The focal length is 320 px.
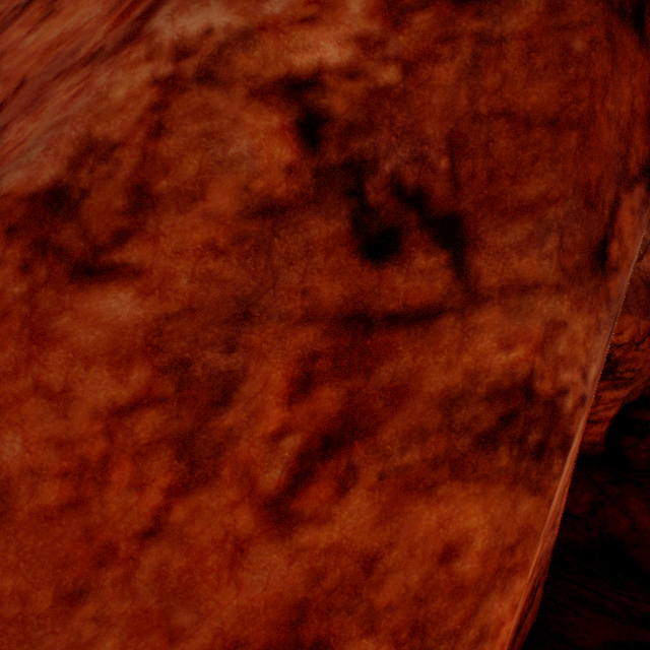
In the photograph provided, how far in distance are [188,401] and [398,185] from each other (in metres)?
1.37

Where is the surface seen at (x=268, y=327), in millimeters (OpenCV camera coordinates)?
(-254, 11, 1463)

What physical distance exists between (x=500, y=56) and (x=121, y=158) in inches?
72.4

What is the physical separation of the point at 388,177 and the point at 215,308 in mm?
992

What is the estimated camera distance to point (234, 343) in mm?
1445

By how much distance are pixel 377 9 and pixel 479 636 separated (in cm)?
321

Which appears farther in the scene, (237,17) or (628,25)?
(628,25)

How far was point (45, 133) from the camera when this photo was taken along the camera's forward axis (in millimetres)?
1612

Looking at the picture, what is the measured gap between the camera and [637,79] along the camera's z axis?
1.88 metres

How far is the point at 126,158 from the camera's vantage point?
56.9 inches

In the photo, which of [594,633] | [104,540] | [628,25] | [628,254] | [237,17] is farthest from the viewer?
[594,633]

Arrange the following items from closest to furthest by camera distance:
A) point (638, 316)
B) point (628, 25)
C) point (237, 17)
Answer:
point (237, 17)
point (628, 25)
point (638, 316)

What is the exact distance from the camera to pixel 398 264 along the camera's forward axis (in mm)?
1532

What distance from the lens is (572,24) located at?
1606mm

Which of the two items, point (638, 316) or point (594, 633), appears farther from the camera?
point (638, 316)

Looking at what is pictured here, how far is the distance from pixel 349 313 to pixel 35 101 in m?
2.16

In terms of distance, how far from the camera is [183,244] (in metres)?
1.40

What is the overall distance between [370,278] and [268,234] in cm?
50

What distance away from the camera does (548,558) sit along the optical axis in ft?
15.0

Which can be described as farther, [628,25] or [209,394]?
[628,25]

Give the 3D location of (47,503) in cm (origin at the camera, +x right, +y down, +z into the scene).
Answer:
(-116, 74, 135)

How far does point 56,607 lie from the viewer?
1.37m

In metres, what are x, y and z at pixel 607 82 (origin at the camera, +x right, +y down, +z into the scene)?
(1.49, -1.28, 1.72)
